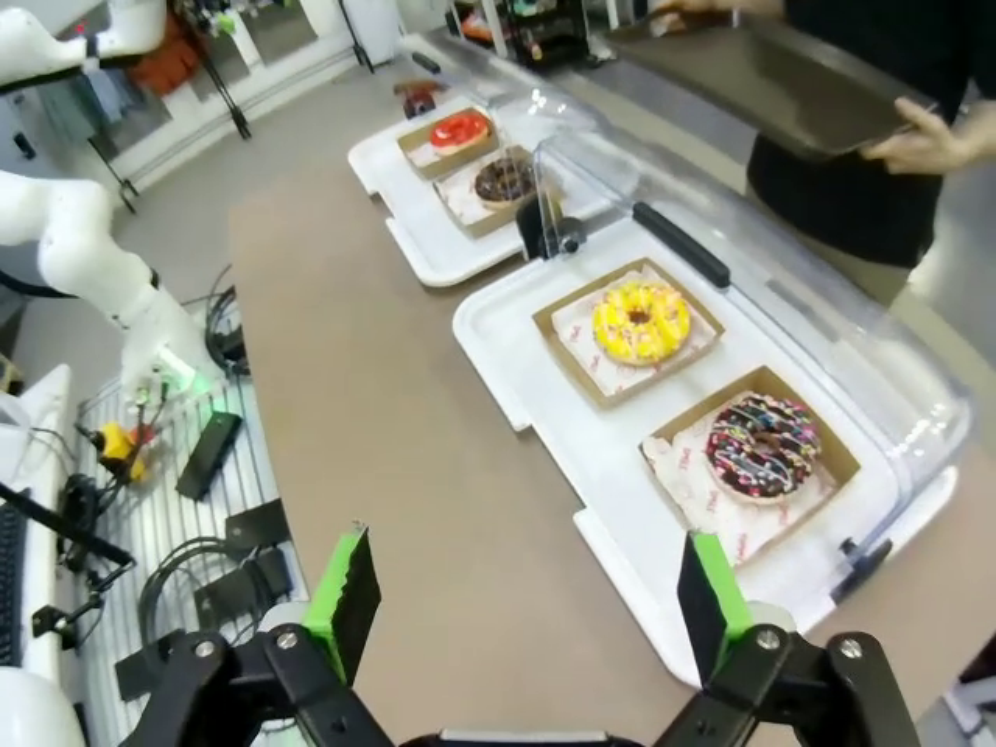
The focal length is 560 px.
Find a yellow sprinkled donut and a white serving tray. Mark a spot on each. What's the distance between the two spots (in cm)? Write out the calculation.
Yellow sprinkled donut: pixel (641, 319), depth: about 54.2 cm
White serving tray: pixel (631, 528), depth: about 44.3 cm
Offset in the image plane: about 18.4 cm
Depth offset = 54.2 - 44.3 = 9.9 cm
Straight-line distance = sqrt(offset in the image plane^2 + depth offset^2) = sqrt(18.4^2 + 9.9^2) = 20.9 cm
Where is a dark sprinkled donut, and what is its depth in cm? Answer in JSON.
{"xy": [763, 447], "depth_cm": 41.5}
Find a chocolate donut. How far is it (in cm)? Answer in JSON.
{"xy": [506, 179], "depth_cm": 72.0}
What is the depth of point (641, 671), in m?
0.379
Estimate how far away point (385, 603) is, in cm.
45.7
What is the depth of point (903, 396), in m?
0.275
